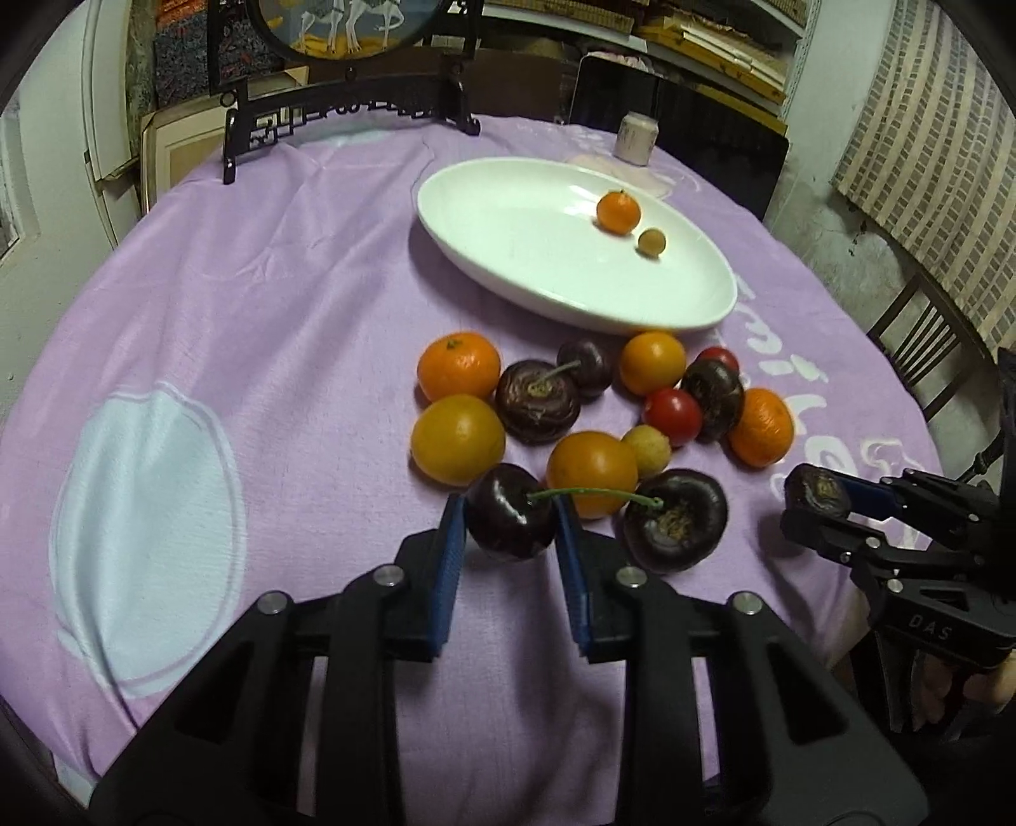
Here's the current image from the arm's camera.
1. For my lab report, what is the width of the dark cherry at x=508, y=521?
2.6 cm.
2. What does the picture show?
A gripper holds a dark, cherry-like fruit over a table with a purple cloth, where other small fruits lie near a white plate and a second gripper is at the right.
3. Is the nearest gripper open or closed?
Closed around a dark round fruit.
